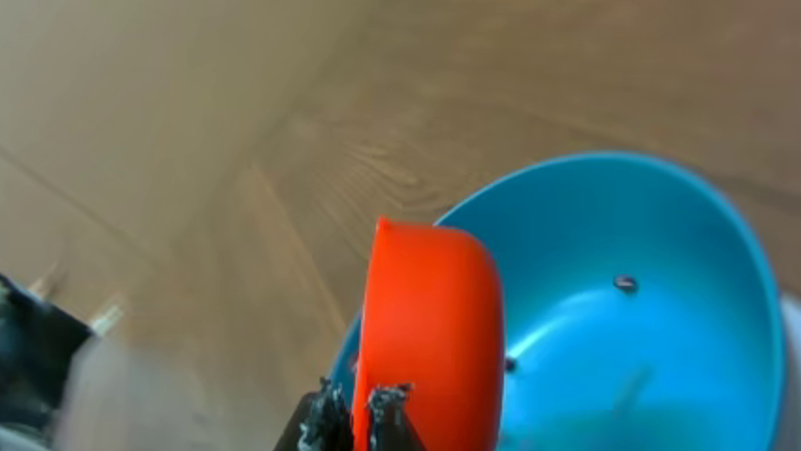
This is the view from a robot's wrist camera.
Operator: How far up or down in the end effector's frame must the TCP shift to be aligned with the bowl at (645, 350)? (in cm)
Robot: down by 8cm
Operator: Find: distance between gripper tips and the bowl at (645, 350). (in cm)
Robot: 17cm
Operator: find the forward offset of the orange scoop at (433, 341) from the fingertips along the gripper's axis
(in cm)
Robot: 2cm
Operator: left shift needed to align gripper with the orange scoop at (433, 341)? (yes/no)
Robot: no
